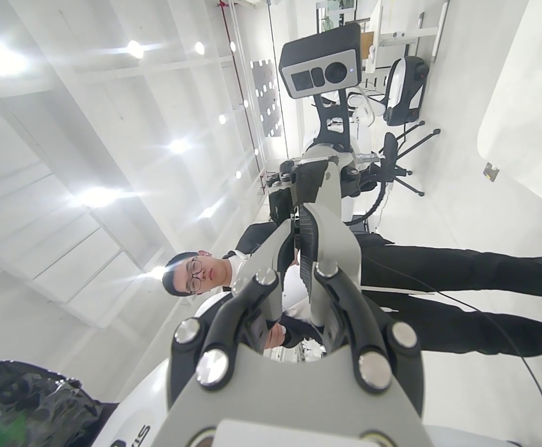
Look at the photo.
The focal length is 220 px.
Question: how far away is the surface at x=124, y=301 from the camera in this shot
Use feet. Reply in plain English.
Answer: Maybe 12.0 feet.

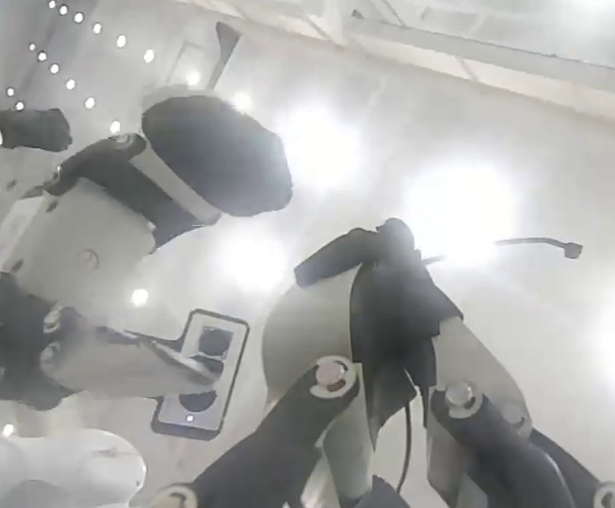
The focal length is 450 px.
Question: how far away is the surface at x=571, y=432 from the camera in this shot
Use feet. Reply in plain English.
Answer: Maybe 5.8 feet.

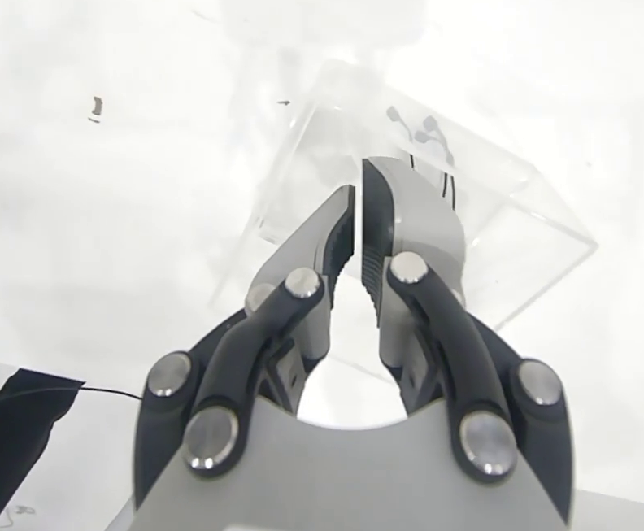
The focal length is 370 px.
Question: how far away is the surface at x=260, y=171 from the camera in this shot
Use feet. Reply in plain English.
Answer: Maybe 0.5 feet.

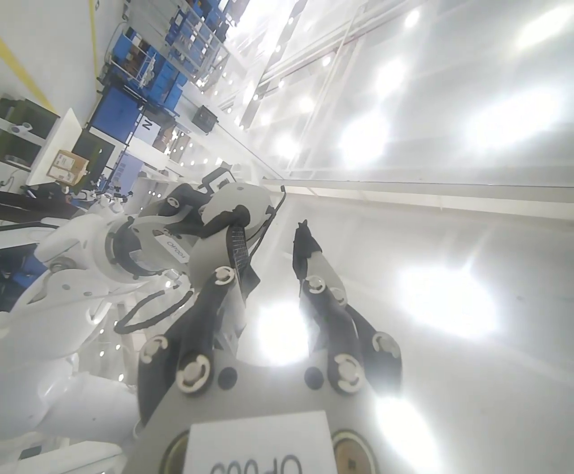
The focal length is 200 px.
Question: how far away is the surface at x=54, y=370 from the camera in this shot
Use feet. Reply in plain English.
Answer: Maybe 0.9 feet.

